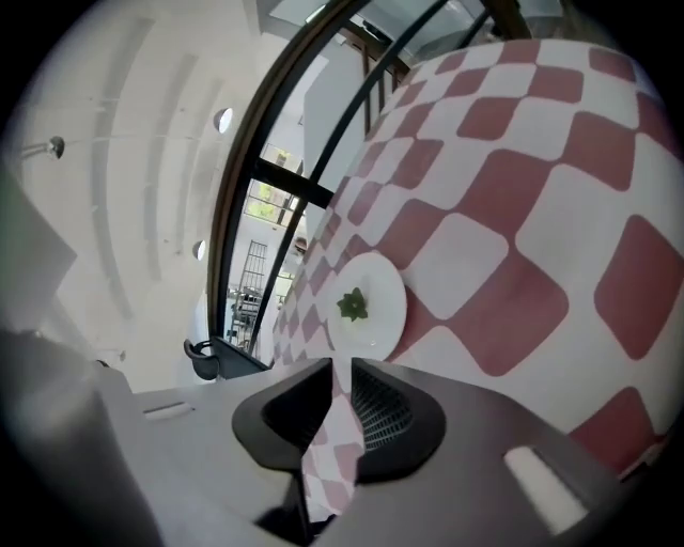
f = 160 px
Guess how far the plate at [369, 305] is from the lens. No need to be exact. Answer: Approx. 21 cm.
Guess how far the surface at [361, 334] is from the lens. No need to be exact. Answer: Approx. 21 cm.
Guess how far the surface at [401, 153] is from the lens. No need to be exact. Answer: Approx. 21 cm.
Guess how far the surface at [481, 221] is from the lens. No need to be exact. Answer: Approx. 11 cm.
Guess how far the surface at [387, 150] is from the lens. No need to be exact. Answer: Approx. 24 cm.
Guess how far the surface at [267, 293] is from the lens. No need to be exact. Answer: Approx. 61 cm.
